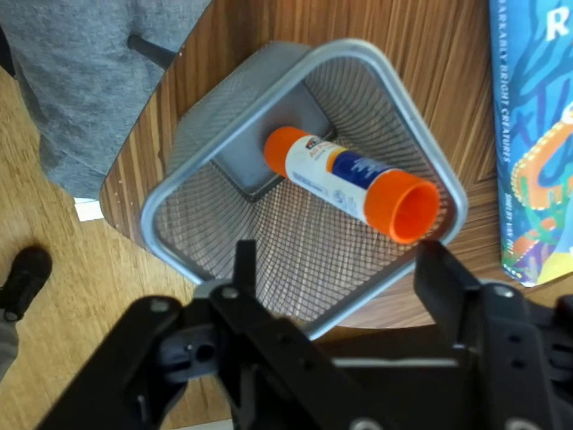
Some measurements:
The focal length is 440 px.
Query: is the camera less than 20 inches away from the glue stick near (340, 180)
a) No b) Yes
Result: b) Yes
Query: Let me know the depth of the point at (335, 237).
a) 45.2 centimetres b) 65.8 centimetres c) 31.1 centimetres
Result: c) 31.1 centimetres
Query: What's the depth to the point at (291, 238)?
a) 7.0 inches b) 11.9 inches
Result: b) 11.9 inches
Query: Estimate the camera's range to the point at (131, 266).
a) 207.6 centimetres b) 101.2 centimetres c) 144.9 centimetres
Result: c) 144.9 centimetres
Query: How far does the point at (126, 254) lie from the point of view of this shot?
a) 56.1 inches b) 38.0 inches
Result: a) 56.1 inches
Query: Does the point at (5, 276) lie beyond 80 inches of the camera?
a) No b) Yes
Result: a) No
